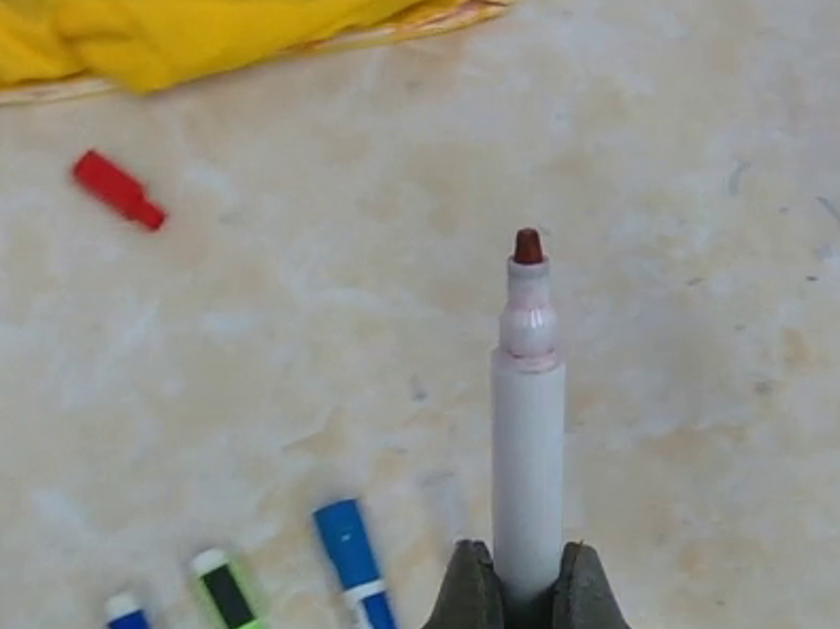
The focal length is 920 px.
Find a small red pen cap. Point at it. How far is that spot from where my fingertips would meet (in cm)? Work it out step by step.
Where the fingertips would meet: pixel (535, 568), depth ~ 14.9 cm
Small red pen cap: pixel (98, 173), depth ~ 32.9 cm
Forward = object depth - fingertip depth = 32.9 - 14.9 = 18.0 cm
Right of the fingertips ~ -15.8 cm
Down from the fingertips ~ -11.9 cm
Distance = sqrt(forward**2 + right**2 + down**2) = sqrt(18.0**2 + (-15.8)**2 + (-11.9)**2) = 26.7 cm
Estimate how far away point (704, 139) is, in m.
0.429
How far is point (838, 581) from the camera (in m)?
0.401
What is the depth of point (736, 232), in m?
0.424
